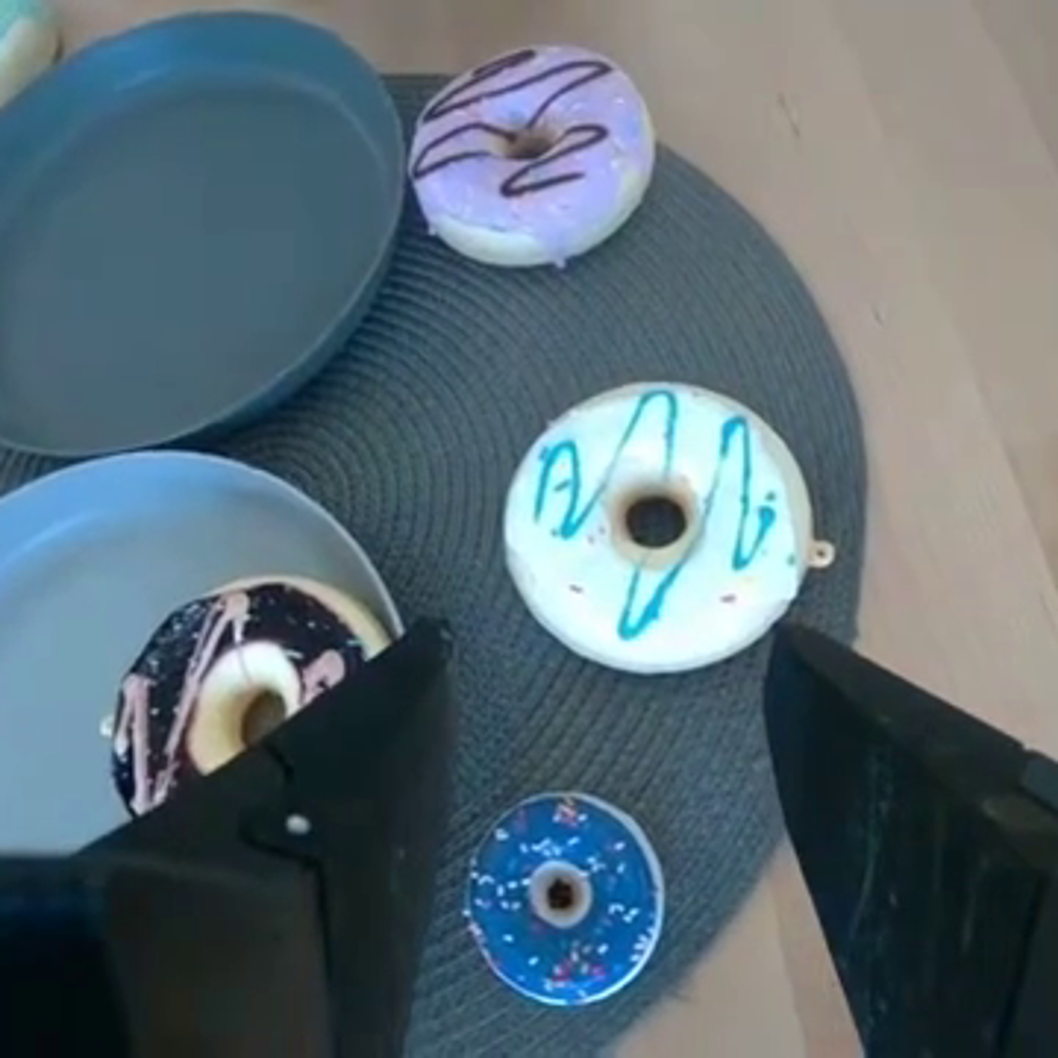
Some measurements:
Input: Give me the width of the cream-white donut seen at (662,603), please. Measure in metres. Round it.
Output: 0.08 m
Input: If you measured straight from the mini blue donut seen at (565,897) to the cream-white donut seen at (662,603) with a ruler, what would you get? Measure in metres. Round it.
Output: 0.08 m
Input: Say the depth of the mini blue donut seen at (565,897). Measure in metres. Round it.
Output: 0.23 m
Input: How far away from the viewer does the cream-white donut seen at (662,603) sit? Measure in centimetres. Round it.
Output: 25 cm
